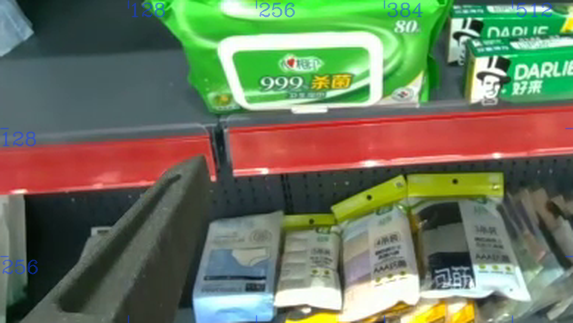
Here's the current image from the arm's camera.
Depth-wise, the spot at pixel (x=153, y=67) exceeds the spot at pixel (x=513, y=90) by 130 millimeters.
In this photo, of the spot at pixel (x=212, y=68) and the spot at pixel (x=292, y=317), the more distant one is the spot at pixel (x=292, y=317).
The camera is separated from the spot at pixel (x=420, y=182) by 774 millimeters.
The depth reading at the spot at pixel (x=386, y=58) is 345 millimeters.
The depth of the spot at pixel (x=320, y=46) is 340 millimeters.
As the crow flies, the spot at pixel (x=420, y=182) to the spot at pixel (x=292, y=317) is 295 millimeters.
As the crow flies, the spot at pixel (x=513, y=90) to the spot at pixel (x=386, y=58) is 116 millimeters.
